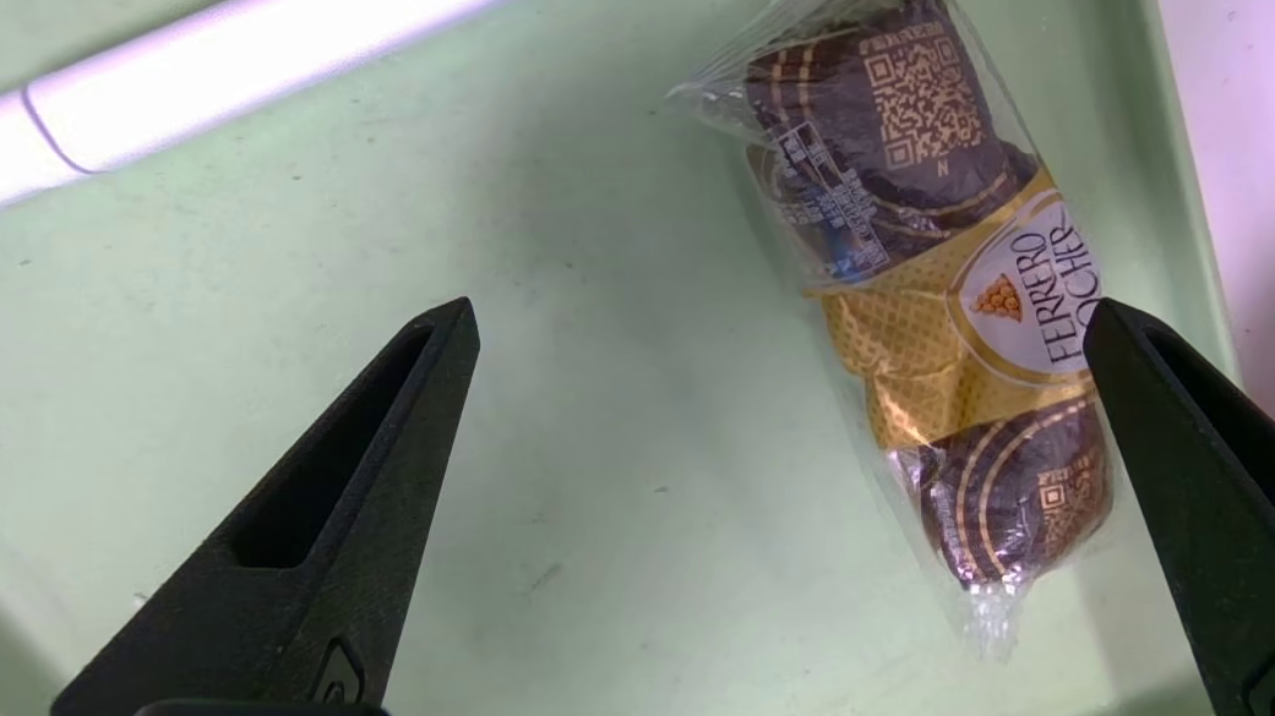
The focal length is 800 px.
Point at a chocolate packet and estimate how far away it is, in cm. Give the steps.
Location: (936, 287)
Endpoints: (830, 339), (1068, 209)
Size in pixels = sqrt((1068 - 830)^2 + (339 - 209)^2) = 271 px
Actual size ≈ 4.5 cm
Distance = focal length * actual size / size in pixels = 800 * 4.5 / 271 = 13.3 cm
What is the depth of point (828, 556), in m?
0.184
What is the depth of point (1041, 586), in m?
0.192
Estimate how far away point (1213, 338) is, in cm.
16.9
